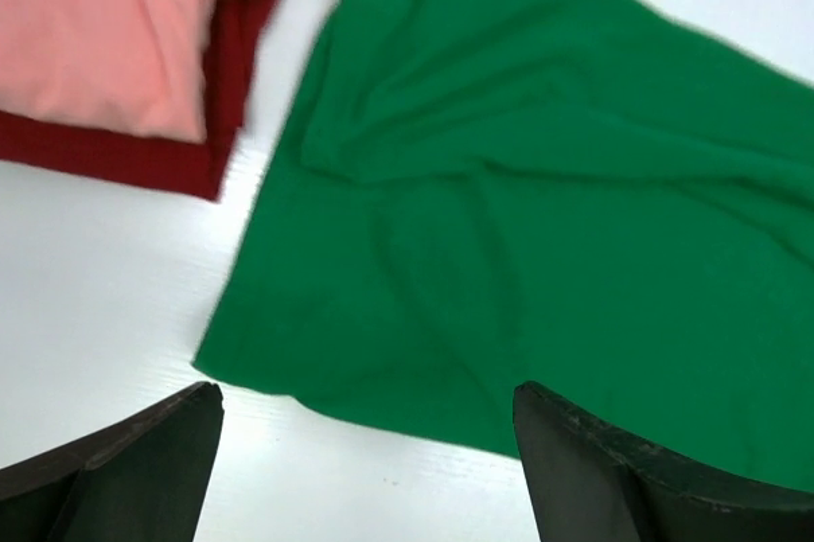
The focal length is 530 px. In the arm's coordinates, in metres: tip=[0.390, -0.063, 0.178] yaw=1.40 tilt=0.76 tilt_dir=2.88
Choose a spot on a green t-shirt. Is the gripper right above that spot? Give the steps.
Green t-shirt: at (555, 194)
Going straight down, the gripper lands at: (354, 320)
Error right in the picture ≈ 0.115 m
Error up in the picture ≈ 0.073 m
Picture right, in the arm's axes = (cos(yaw), sin(yaw)) = (cos(1.40), sin(1.40)) = (0.170, 0.985)
Picture up, in the arm's axes = (-sin(yaw), cos(yaw)) = (-0.985, 0.170)
Move = error right * picture right + error up * picture up = 0.115 * (0.170, 0.985) + 0.073 * (-0.985, 0.170) = (-0.052, 0.126) m
New position = tip + move = (0.390, -0.063) + (-0.052, 0.126) = (0.338, 0.063) m
Distance to move = sqrt((-0.052)^2 + 0.126^2) = 0.136 m
Lined up (within 0.02 m)? 0.136 >= 0.02, so no
